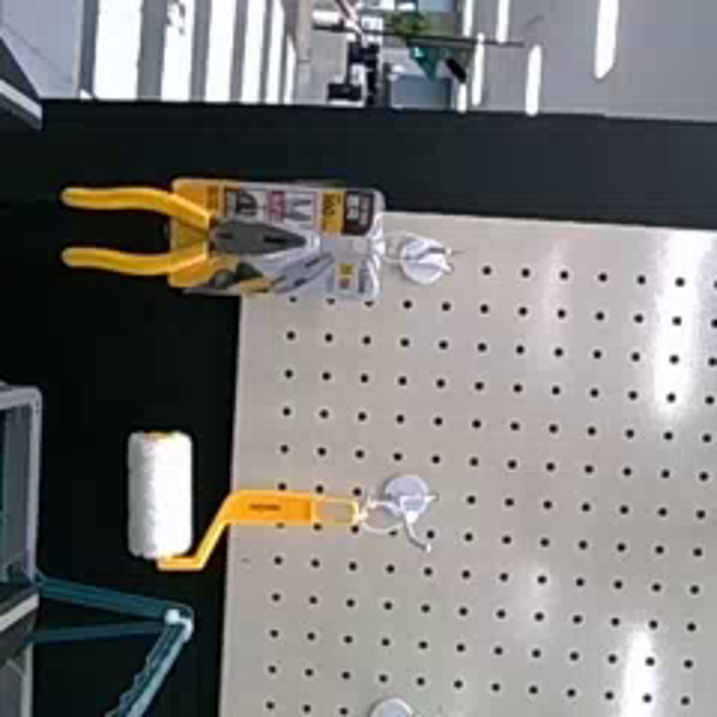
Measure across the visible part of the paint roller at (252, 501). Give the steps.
True size ≈ 15.3 cm
Endpoints: (129, 501), (357, 501)
Size in the image = 357 - 129 = 228 px
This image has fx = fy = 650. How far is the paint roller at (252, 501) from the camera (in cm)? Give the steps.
Depth = focal length · true size / size in the image = 650 · 15.3 / 228 = 43.6 cm
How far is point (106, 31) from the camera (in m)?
1.465
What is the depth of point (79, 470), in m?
0.542
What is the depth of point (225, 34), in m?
2.043
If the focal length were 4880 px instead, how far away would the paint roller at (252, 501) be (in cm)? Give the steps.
Depth = focal length · true size / size in the image = 4880 · 15.3 / 228 = 327.5 cm
